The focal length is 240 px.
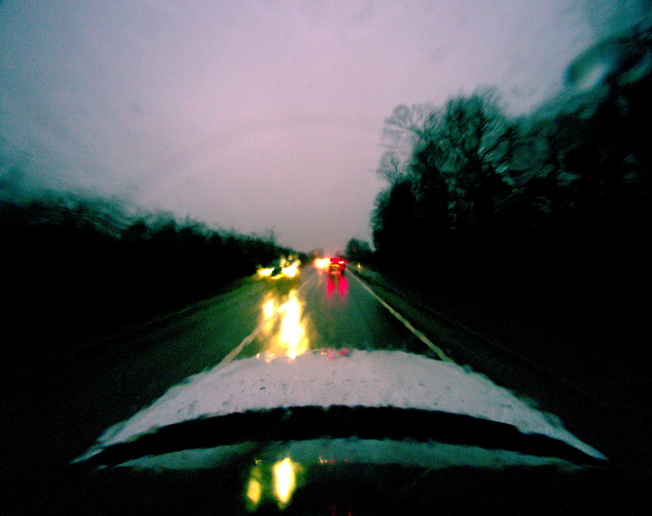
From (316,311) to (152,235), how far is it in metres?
11.4

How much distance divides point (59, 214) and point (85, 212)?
15.5 m

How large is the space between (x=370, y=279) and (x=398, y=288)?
546 cm

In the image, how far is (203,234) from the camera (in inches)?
710

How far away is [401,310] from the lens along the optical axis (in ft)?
23.2

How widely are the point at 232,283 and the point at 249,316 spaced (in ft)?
55.0

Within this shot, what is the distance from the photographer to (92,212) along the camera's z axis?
18.9m

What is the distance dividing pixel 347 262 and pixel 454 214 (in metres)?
9.37

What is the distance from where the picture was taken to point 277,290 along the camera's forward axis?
15.6m

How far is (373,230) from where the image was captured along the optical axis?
32.7 metres

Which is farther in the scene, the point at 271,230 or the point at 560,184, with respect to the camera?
the point at 271,230

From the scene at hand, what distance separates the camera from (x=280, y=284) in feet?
51.1

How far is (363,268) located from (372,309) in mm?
15601

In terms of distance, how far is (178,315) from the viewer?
25.5 ft

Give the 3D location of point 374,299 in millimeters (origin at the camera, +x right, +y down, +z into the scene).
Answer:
(1588, 1535, 8869)

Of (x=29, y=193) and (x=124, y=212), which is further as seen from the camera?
(x=124, y=212)

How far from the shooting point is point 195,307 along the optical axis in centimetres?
881

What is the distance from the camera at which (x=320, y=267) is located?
71.7ft

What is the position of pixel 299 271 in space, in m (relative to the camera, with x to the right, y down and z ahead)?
(-2.06, 0.95, 16.05)

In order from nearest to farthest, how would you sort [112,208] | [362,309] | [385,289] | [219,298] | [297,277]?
[362,309] < [219,298] < [385,289] < [297,277] < [112,208]

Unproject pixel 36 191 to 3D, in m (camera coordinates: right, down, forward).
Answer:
(-19.90, -4.34, 16.53)

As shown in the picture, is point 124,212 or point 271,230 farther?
point 271,230

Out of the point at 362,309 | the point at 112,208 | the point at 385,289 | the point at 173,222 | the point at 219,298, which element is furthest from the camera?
the point at 173,222
